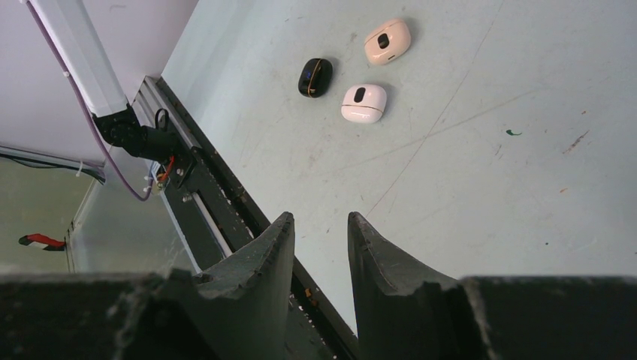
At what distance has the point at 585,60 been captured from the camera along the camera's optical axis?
262mm

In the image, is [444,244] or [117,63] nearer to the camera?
[444,244]

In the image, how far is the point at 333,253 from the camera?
14.74 inches

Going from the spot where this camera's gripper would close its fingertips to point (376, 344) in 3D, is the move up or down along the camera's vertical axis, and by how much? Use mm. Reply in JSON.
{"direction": "down", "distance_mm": 24}

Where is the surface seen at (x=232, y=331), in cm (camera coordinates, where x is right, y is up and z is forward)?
(-1.6, -2.8, 5.9)

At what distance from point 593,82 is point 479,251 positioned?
16.4 cm

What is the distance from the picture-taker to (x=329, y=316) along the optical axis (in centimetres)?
36.8

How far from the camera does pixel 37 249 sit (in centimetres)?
94.2

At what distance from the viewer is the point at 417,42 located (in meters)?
0.36

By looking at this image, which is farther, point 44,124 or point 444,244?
point 44,124

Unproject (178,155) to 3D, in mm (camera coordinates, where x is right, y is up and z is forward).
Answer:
(-278, 48, 628)

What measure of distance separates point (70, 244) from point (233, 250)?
0.75 meters

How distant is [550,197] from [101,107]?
0.61 metres

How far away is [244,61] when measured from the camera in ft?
1.86

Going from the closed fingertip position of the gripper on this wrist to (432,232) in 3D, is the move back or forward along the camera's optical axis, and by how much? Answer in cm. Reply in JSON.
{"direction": "forward", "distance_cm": 16.1}

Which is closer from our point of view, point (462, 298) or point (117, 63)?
point (462, 298)

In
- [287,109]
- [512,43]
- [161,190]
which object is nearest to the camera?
[512,43]

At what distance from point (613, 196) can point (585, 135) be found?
0.05 m

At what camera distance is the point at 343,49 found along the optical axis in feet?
1.40

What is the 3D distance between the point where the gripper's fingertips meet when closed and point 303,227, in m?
0.27

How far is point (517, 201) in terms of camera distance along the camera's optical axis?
272mm

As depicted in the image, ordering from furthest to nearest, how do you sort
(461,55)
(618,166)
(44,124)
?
(44,124)
(461,55)
(618,166)

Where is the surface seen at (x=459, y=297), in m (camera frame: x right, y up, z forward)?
(0.017, -0.014, 0.039)

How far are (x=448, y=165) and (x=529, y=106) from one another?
0.276 feet

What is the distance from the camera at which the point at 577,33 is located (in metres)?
0.27

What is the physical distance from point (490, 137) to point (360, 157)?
0.14m

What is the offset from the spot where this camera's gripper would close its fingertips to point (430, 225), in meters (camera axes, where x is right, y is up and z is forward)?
(0.106, -0.026, 0.164)
